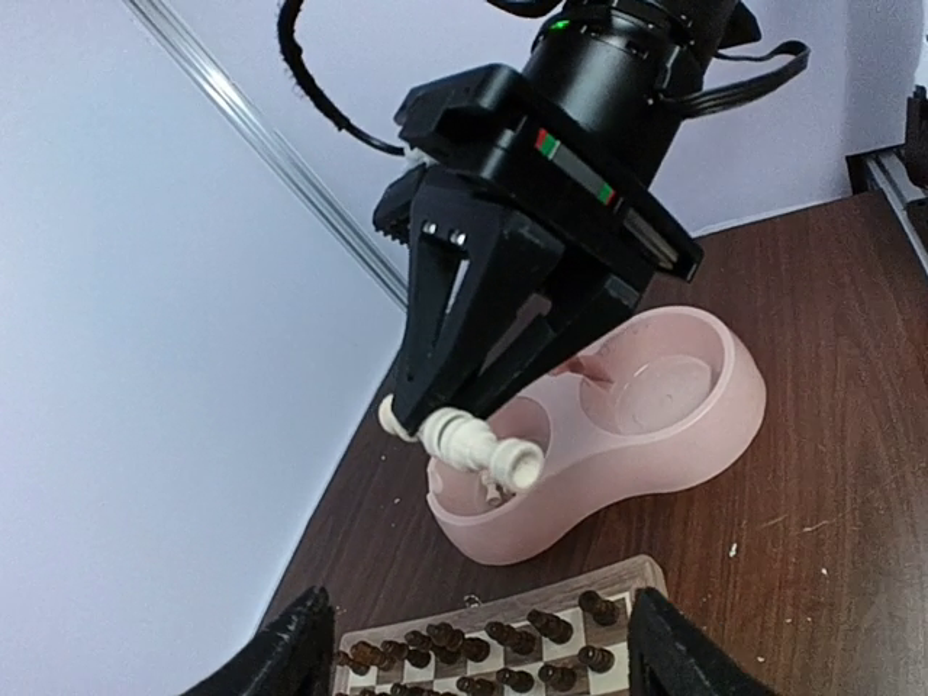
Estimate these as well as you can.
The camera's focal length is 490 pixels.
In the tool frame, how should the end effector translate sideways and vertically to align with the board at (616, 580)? Right by 0.088 m / down by 0.161 m
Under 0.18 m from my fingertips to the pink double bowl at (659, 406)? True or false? False
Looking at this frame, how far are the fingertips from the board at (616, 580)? 0.232 m
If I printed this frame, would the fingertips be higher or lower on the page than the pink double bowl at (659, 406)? Lower
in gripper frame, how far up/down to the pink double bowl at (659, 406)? Down by 0.105 m
